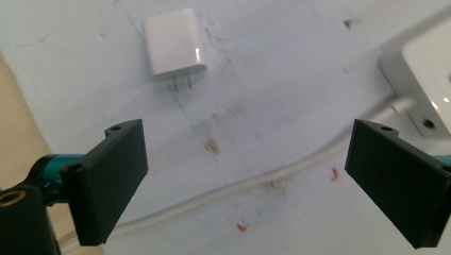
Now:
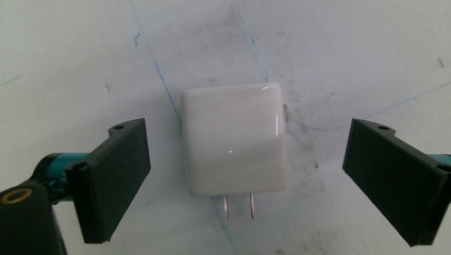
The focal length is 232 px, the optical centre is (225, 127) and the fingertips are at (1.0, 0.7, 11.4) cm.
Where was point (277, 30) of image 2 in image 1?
out of view
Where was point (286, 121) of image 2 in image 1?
[208, 37]
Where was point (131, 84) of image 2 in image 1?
[115, 30]
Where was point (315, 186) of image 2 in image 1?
[230, 73]
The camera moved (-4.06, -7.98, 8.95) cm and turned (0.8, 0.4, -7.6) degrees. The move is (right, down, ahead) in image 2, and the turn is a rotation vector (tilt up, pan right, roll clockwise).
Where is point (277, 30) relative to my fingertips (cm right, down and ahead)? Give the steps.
In image 1: out of view, so can't triangulate
Depth ≈ 13.1 cm
Right of the camera = (x - centre x) * depth / focal length = (277 - 225) * 13.1 / 232 = 2.9 cm
Down from the camera = (y - centre y) * depth / focal length = (30 - 127) * 13.1 / 232 = -5.5 cm
Offset = (right, down, depth) - fingertips = (2.9, -5.5, 13.1) - (1.0, 0.7, 11.4) = (1.9, -6.2, 1.7) cm
Between the fingers? no
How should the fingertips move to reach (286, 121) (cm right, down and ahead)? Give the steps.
In image 1: (208, 37)
Lens distortion: small
With the camera's turn undone = (208, 37) rotated by (-0.8, -0.4, 7.6) degrees = (218, 39)
Parallax in y = 39 - 121 = -82 px
Pixels from centre = 39 - 127 = -88 px
Depth = (focal length * move down - pixels from centre * move ahead) / parallax = (232 * (-7.98) - (-88) * 8.95) / (-82) = (-1851.36 - (-787.6)) / (-82) = -1063.76 / (-82) = 13.0 cm
Right of the camera = (x - centre x) * depth / focal length = (286 - 225) * 13.0 / 232 = 3.4 cm
Down from the camera = (y - centre y) * depth / focal length = (121 - 127) * 13.0 / 232 = -0.3 cm
Offset = (right, down, depth) - fingertips = (3.4, -0.3, 13.0) - (1.0, 0.7, 11.4) = (2.4, -1.0, 1.6) cm
Between the fingers? no
